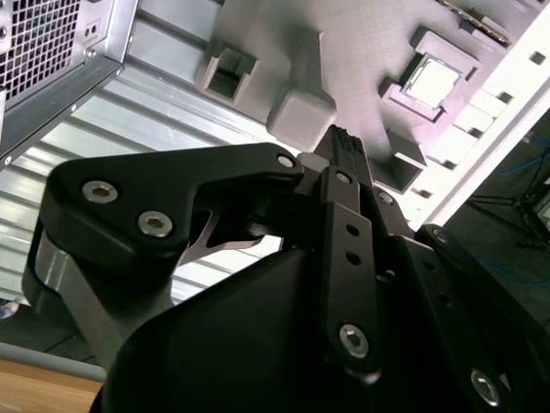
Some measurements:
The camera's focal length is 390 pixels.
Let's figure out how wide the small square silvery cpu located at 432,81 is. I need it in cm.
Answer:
3.5 cm
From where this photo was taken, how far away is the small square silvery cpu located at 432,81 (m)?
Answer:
0.314 m
